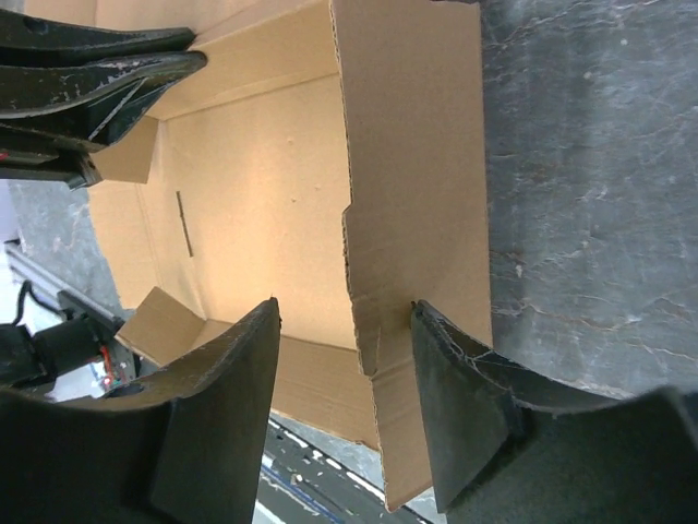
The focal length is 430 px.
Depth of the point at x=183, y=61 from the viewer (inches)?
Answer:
Around 9.2 inches
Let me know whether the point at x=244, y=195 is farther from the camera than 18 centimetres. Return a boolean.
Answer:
True
